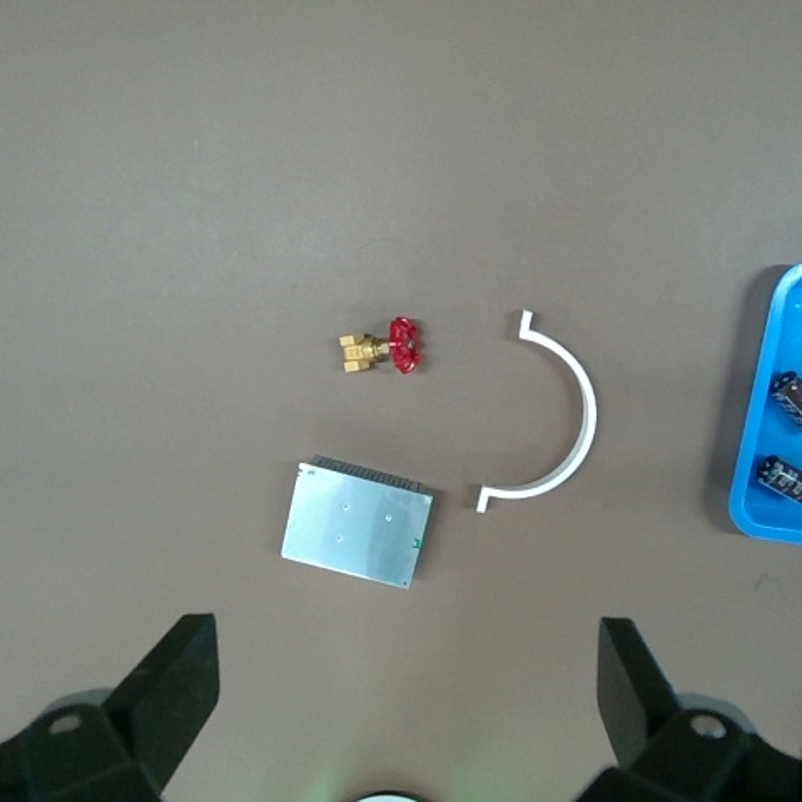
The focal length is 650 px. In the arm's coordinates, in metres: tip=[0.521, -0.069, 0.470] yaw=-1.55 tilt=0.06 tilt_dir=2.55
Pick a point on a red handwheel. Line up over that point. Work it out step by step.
Red handwheel: at (403, 341)
Where the gripper would land: (453, 406)
Offset right in the image ≈ -0.043 m
Offset up in the image ≈ 0.065 m
Image right, in the arm's axes = (cos(yaw), sin(yaw)) = (cos(-1.55), sin(-1.55)) = (0.021, -1.000)
Image up, in the arm's axes = (-sin(yaw), cos(yaw)) = (1.000, 0.021)
Move = offset right × image right + offset up × image up = -0.043 × (0.021, -1.000) + 0.065 × (1.000, 0.021) = (0.064, 0.044) m
New position = tip + move = (0.521, -0.069) + (0.064, 0.044) = (0.585, -0.025) m
Distance to move = √(0.064² + 0.044²) = 0.078 m
Lined up before the move (within 0.02 m)? 0.078 ≥ 0.02, so no
